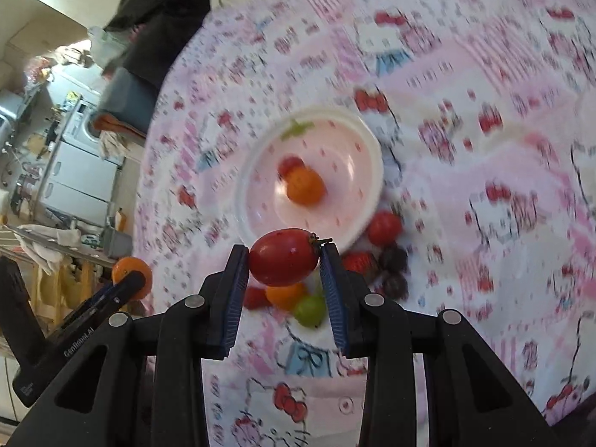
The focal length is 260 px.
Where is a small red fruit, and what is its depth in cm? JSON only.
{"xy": [291, 162], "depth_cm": 31.5}
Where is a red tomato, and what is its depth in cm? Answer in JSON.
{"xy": [284, 256], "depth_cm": 12.0}
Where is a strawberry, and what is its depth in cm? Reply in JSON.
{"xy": [255, 296], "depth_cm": 27.6}
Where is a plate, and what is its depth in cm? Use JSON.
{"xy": [333, 142], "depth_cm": 31.6}
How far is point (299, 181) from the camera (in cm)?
28.7
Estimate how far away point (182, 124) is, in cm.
50.7
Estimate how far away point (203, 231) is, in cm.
39.4
